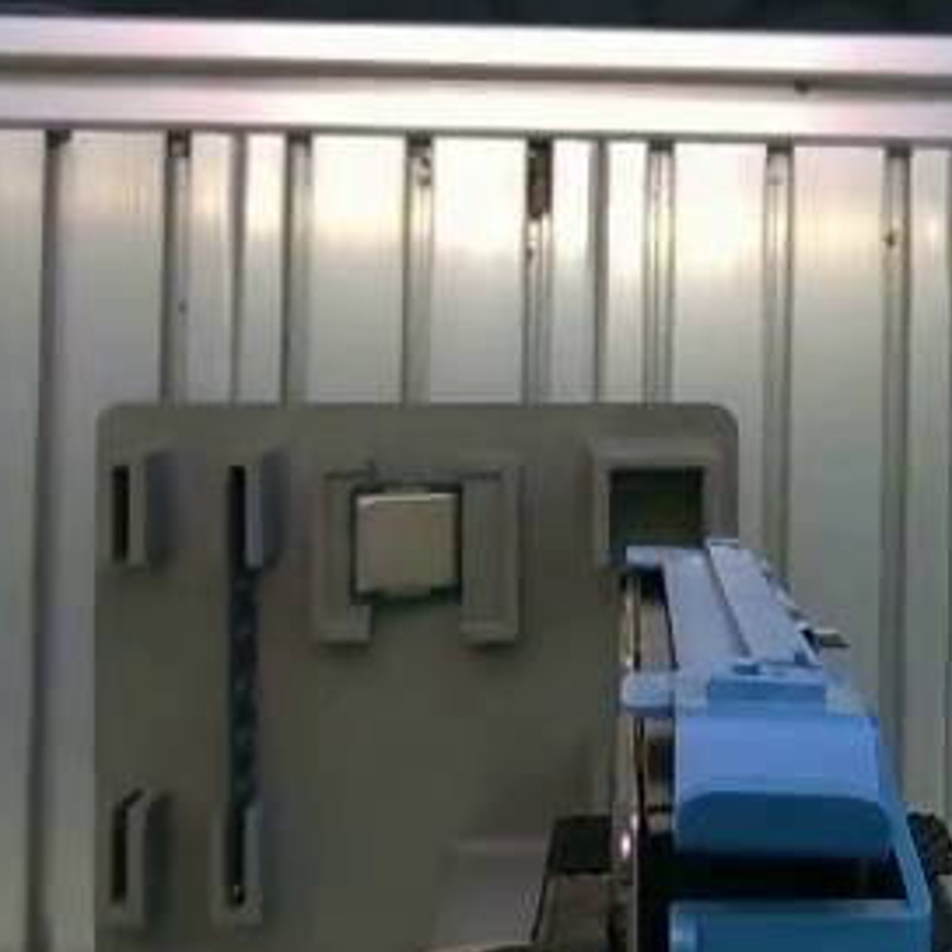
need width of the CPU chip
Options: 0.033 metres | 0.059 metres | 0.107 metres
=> 0.033 metres
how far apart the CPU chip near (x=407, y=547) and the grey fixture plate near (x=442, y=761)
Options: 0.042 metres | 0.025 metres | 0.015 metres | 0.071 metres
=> 0.071 metres
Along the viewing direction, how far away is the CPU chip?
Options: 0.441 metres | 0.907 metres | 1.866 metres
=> 0.441 metres
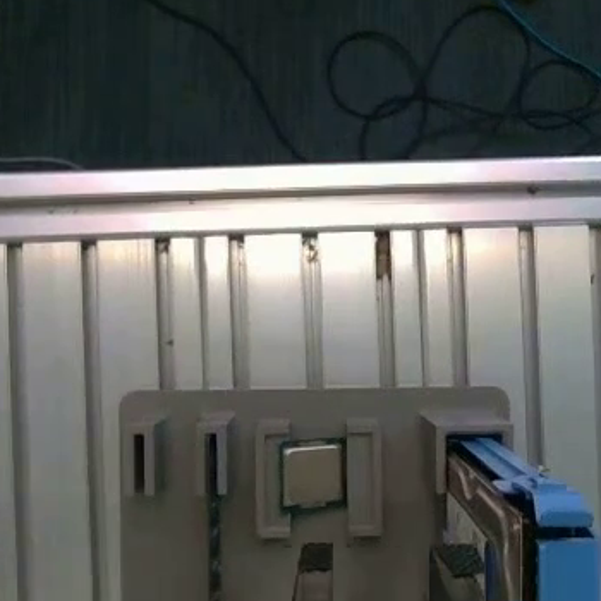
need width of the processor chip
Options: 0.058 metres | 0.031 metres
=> 0.031 metres
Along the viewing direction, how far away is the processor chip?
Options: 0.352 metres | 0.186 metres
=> 0.352 metres
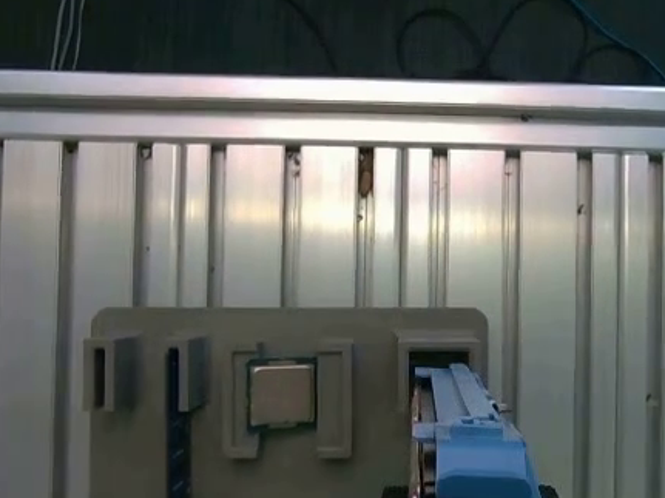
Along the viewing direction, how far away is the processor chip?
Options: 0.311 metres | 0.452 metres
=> 0.311 metres
